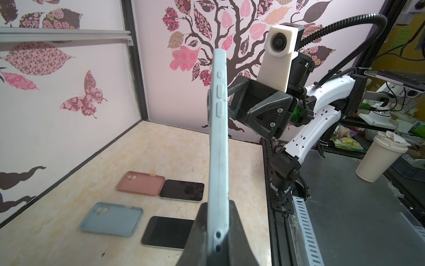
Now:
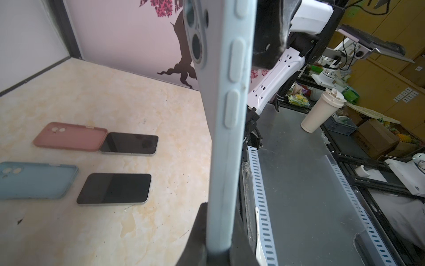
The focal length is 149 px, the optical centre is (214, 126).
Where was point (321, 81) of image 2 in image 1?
[373, 121]
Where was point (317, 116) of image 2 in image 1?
[375, 163]
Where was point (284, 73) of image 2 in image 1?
[322, 125]
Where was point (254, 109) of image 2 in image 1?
[296, 157]
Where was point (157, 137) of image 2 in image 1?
[203, 184]
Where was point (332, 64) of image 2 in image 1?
[379, 106]
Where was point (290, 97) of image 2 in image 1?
[336, 141]
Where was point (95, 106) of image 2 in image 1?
[156, 157]
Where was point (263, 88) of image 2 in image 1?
[303, 138]
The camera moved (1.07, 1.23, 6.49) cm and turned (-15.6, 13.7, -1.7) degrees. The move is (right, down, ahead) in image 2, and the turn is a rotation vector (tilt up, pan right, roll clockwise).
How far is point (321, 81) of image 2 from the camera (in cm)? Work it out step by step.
Same point in image 1: (373, 121)
Lens distortion: small
Corrected for the turn = (373, 121) rotated by (15.6, -13.7, 1.7) degrees = (316, 87)
Shift in y = 87 − 81 = 6 px, too small to triangulate
Depth by eye ≈ 116.5 cm
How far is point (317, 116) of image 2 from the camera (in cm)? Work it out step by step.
Same point in image 1: (375, 163)
Lens distortion: small
Corrected for the turn = (375, 163) rotated by (15.6, -13.7, 1.7) degrees = (309, 122)
Shift in x = 309 − 317 = -8 px, too small to triangulate
Depth by eye ≈ 67.5 cm
